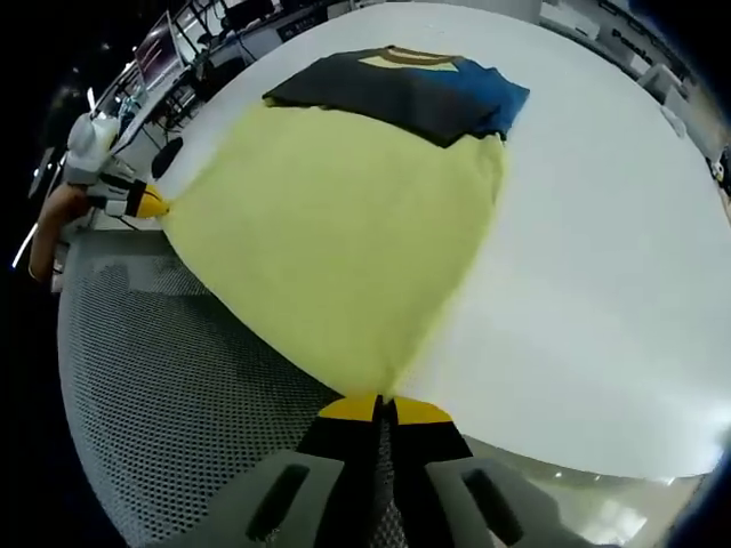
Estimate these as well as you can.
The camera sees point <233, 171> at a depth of 0.22 meters.
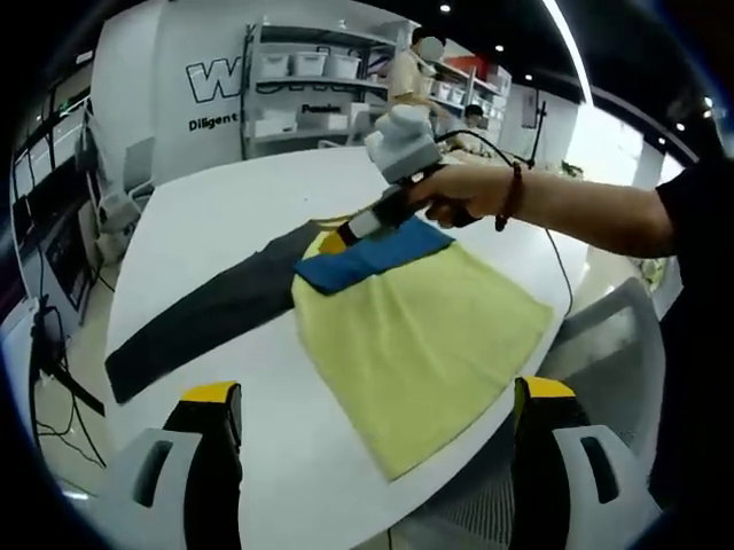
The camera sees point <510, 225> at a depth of 0.62 meters.
